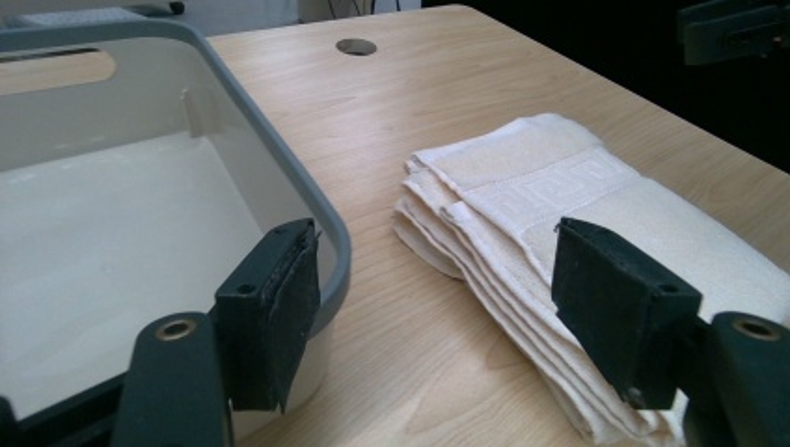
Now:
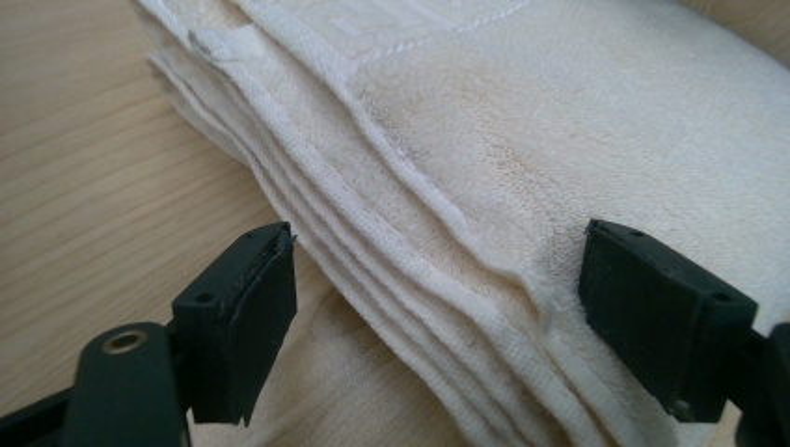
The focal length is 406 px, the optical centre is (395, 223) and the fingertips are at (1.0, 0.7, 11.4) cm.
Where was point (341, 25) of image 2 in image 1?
[510, 206]
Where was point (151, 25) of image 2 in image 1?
[408, 195]
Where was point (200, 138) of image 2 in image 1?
[409, 252]
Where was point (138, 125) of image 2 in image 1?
[377, 240]
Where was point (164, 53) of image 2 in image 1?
[411, 210]
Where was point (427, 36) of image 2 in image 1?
[550, 214]
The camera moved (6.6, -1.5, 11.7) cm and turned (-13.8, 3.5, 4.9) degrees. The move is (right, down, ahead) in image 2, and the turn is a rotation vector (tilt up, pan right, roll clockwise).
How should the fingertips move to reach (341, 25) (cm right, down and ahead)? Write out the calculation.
Same point in image 1: (510, 206)
Lens distortion: small
Without the rotation = (510, 206) rotated by (13.8, -3.5, -4.9) degrees = (482, 97)
Shift in x = 482 - 341 = 141 px
Pixels from centre = 482 - 395 = 87 px
Depth = (focal length * move right - pixels from centre * move ahead) / shift = (406 * 6.6 - 87 * 11.7) / 141 = (2679.6 - 1017.9) / 141 = 1661.7 / 141 = 11.8 cm
Right of the camera = (x - centre x) * depth / focal length = (341 - 395) * 11.8 / 406 = -1.6 cm
Down from the camera = (y - centre y) * depth / focal length = (25 - 223) * 11.8 / 406 = -5.8 cm
From the fingertips = (right, down, depth) - fingertips = (-1.6, -5.8, 11.8) - (1.0, 0.7, 11.4) = (-2.6, -6.5, 0.4) cm
Between the fingers? no
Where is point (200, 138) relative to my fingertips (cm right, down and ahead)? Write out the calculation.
Same point in image 1: (409, 252)
Lens distortion: small
Without the rotation = (409, 252) rotated by (13.8, -3.5, -4.9) degrees = (382, 153)
Shift in x = 382 - 200 = 182 px
Pixels from centre = 382 - 395 = -13 px
Depth = (focal length * move right - pixels from centre * move ahead) / shift = (406 * 6.6 - (-13) * 11.7) / 182 = (2679.6 - (-152.1)) / 182 = 2831.7 / 182 = 15.6 cm
Right of the camera = (x - centre x) * depth / focal length = (200 - 395) * 15.6 / 406 = -7.5 cm
Down from the camera = (y - centre y) * depth / focal length = (138 - 223) * 15.6 / 406 = -3.3 cm
From the fingertips = (right, down, depth) - fingertips = (-7.5, -3.3, 15.6) - (1.0, 0.7, 11.4) = (-8.5, -4.0, 4.2) cm
Between the fingers? no
